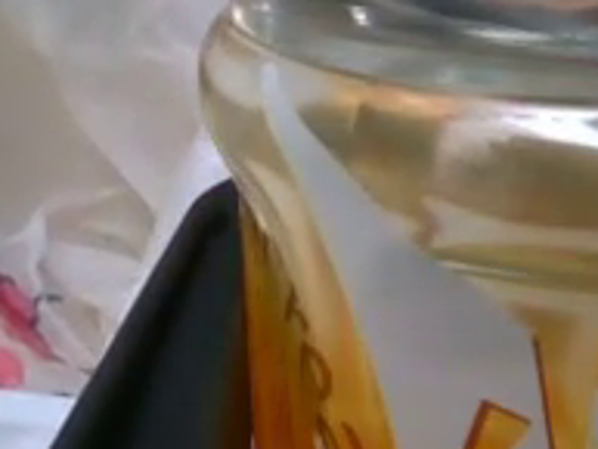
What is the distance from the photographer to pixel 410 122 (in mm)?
73

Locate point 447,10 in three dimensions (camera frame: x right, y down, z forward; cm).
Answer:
(1.1, -1.6, 7.3)

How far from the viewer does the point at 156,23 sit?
1.412ft

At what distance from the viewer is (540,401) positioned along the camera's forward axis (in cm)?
7.5

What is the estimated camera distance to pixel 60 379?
373mm

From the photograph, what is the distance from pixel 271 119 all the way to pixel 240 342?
27mm

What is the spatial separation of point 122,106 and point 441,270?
38.6 centimetres

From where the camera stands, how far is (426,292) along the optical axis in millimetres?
75

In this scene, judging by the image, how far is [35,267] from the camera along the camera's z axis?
1.333 ft

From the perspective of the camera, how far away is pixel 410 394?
78 millimetres

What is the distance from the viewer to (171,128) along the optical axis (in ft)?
1.41

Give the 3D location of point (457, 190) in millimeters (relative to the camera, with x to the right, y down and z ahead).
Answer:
(11, -2, 72)

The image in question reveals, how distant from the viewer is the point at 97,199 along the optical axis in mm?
452

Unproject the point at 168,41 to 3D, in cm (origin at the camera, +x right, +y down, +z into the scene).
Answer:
(-5.2, -7.5, 42.6)

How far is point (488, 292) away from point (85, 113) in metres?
0.40

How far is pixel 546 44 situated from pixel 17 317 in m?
0.34
